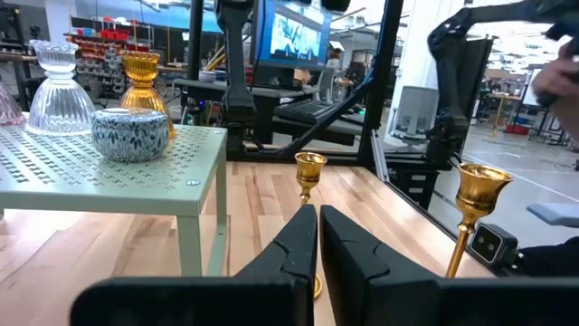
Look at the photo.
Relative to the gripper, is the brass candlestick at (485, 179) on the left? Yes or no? No
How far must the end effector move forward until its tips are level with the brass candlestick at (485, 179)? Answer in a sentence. To be level with the brass candlestick at (485, 179), the gripper must still advance 7.1 centimetres.
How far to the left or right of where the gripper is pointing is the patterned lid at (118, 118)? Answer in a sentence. Measured left/right from the fingertips, the patterned lid at (118, 118) sits 15.7 centimetres to the left.
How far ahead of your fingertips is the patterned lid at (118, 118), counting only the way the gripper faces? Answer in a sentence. The gripper's remaining advance to be level with the patterned lid at (118, 118) is 14.5 centimetres.
